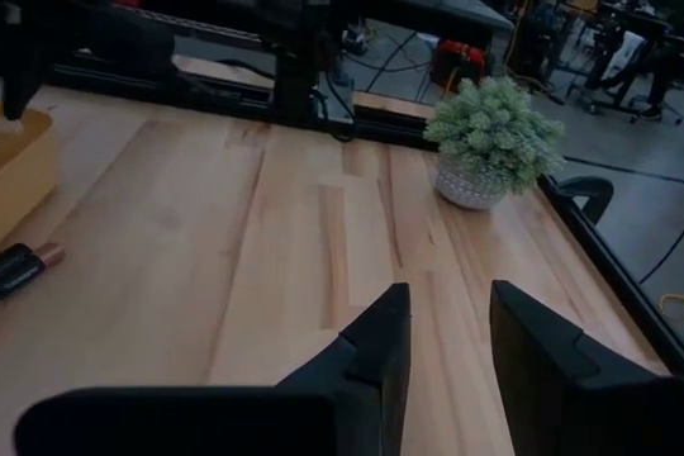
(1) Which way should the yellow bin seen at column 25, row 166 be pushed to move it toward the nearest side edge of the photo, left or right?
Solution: left
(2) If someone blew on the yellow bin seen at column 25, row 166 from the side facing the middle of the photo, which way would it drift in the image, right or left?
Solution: left
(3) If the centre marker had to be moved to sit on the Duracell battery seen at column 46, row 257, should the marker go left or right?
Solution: left
